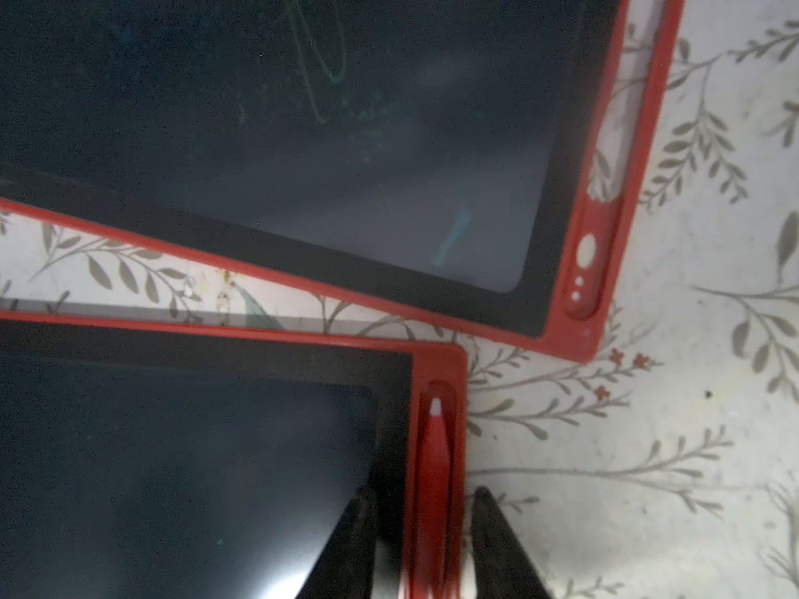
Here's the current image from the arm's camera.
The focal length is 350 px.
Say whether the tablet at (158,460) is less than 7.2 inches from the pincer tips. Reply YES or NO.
YES.
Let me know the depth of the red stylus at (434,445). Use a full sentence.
The red stylus at (434,445) appears at a camera distance of 3.6 inches.
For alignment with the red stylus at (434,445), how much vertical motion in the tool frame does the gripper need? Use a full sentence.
For the arm to point straight at the red stylus at (434,445), its up/down shift in the gripper's own frame is 0.6 inches up.
